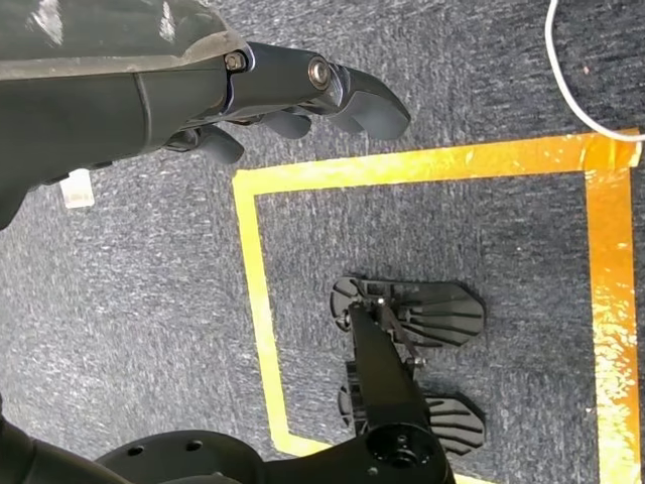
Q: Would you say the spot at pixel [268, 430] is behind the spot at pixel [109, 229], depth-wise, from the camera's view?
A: Nope.
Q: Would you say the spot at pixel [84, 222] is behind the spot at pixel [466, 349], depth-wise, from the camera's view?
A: Yep.
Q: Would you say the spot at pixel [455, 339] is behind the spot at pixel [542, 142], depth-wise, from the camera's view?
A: Yep.
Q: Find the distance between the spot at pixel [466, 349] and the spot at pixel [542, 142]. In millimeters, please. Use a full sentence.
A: Taking depth into account, the spot at pixel [466, 349] and the spot at pixel [542, 142] are 311mm apart.
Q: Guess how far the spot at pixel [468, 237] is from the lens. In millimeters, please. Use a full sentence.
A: Looking through the camera, the spot at pixel [468, 237] is about 646mm away.
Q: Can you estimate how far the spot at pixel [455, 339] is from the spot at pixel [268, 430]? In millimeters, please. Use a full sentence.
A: As the crow flies, the spot at pixel [268, 430] to the spot at pixel [455, 339] is 442mm.
